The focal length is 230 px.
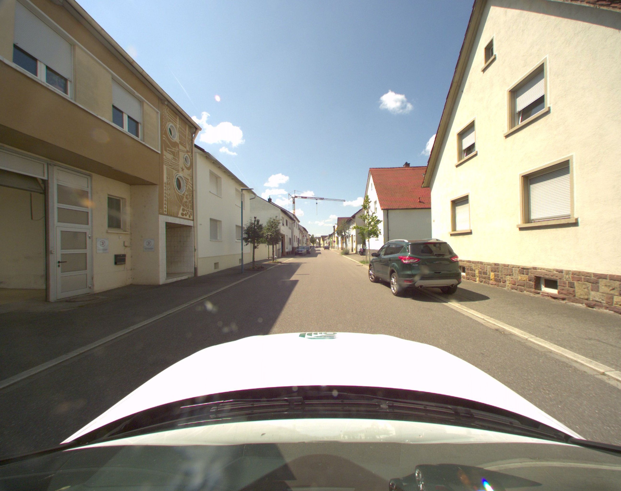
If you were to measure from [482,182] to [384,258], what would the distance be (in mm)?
4329

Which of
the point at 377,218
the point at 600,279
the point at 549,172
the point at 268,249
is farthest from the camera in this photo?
the point at 268,249

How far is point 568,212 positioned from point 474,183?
362 centimetres

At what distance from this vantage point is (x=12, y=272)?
7.92 meters

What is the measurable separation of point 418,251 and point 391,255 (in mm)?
1115

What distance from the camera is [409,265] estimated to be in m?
6.47

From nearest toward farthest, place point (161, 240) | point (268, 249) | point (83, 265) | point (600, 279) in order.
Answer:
1. point (600, 279)
2. point (83, 265)
3. point (161, 240)
4. point (268, 249)

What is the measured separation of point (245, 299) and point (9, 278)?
8415mm

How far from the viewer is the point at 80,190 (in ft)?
24.9

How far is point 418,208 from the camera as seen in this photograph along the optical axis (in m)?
21.1

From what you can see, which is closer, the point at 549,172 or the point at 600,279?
the point at 600,279

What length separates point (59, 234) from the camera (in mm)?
6652

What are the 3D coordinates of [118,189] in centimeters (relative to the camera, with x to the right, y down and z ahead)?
(-735, -202, 869)

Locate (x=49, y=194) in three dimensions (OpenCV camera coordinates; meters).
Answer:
(-7.39, -1.36, 6.47)

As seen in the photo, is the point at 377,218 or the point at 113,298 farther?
the point at 377,218

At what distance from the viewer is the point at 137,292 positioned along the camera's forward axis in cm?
786

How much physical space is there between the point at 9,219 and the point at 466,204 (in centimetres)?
1660

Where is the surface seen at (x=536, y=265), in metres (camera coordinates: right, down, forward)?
(5.93, 0.58, 6.22)

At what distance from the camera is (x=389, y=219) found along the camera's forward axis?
21583 millimetres

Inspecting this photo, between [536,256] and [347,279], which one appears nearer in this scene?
[536,256]

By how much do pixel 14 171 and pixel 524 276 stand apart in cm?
1359

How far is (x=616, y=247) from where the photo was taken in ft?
14.8

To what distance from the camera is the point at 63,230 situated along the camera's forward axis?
6.77 meters
